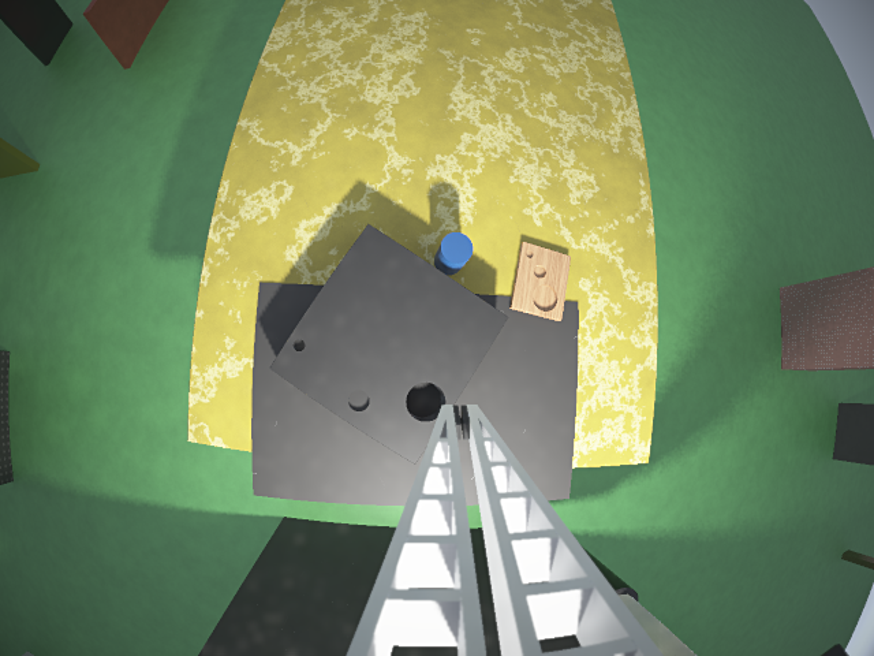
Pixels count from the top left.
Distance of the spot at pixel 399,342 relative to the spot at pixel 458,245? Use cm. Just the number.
13.0
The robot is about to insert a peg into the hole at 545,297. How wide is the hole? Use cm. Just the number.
3.7
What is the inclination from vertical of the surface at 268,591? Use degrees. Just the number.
0
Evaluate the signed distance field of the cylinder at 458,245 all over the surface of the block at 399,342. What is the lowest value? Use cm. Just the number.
1.4
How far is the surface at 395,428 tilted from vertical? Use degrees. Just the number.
90
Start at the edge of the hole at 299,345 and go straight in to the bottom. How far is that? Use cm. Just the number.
0.9
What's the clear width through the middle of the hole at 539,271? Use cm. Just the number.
1.8
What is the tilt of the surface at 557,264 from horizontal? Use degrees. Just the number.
0
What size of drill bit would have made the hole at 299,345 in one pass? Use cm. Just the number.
1.4
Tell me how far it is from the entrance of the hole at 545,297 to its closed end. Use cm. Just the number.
0.7
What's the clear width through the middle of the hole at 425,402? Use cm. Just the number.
4.5
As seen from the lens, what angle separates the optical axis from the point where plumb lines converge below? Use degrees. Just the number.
9
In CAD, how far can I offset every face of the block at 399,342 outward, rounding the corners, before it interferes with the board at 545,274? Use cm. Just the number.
2.6
